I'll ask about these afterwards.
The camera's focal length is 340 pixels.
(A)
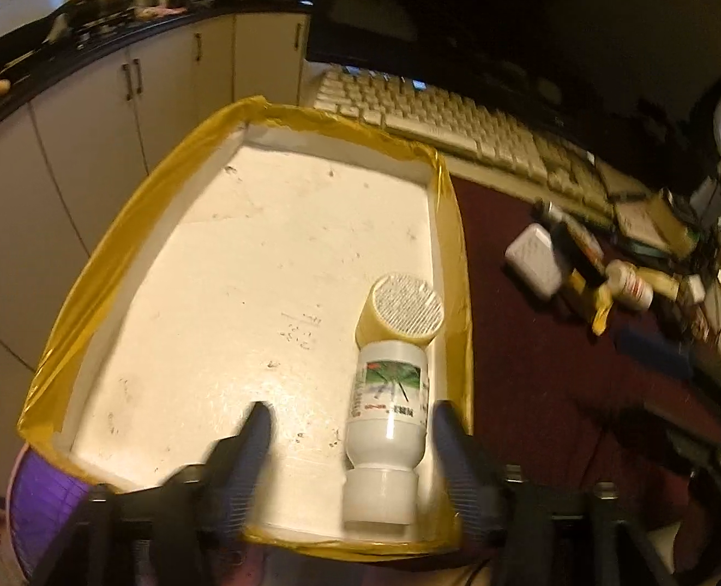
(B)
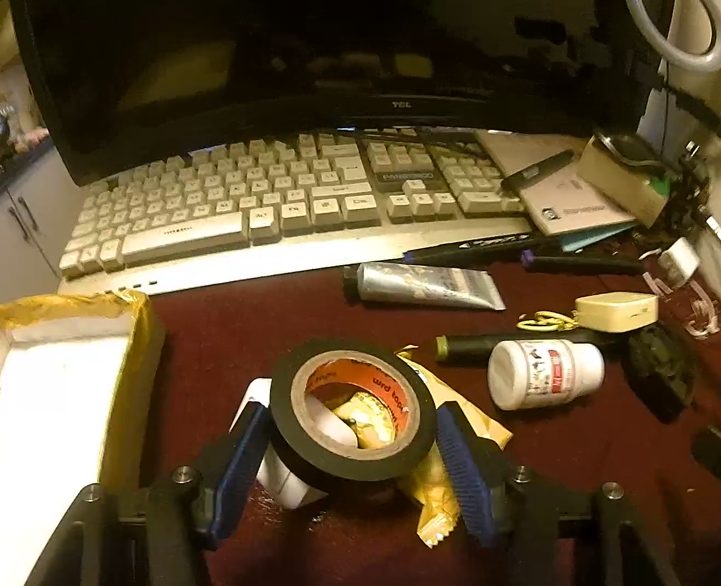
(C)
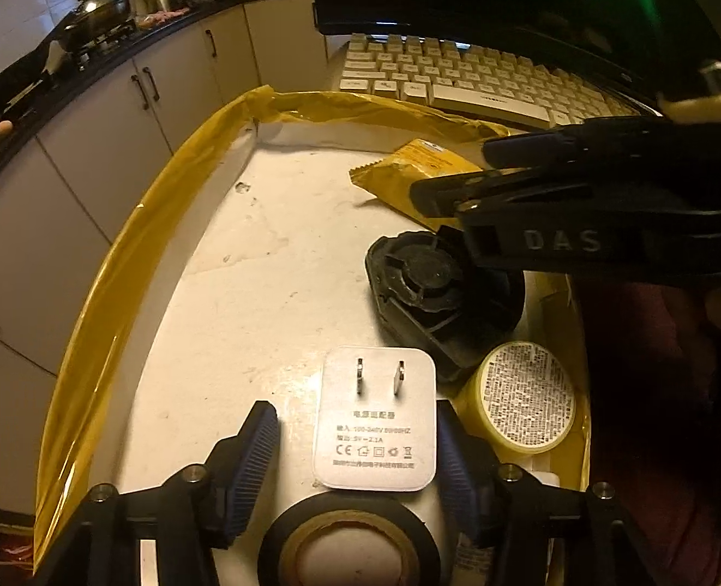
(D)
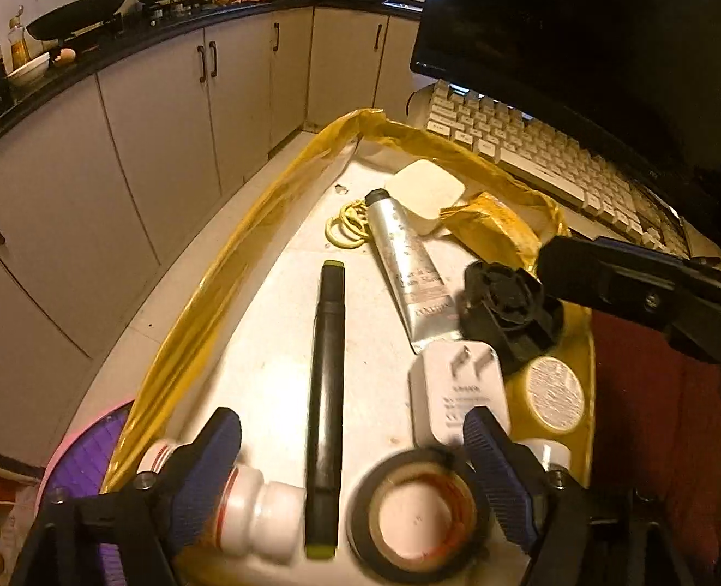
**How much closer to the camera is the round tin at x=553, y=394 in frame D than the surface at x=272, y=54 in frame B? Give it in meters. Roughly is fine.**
0.10 meters

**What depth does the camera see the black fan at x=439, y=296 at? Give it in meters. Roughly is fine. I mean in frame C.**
0.13 meters

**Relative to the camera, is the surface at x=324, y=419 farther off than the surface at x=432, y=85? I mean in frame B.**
nope

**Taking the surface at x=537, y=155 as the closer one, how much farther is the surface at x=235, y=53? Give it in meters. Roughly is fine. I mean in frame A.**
0.86 meters

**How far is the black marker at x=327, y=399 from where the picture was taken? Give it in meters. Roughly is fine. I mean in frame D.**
0.14 meters

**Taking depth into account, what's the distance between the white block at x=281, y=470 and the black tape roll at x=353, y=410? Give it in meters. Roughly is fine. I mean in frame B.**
0.04 meters

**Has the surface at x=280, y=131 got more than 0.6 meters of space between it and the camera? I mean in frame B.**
nope

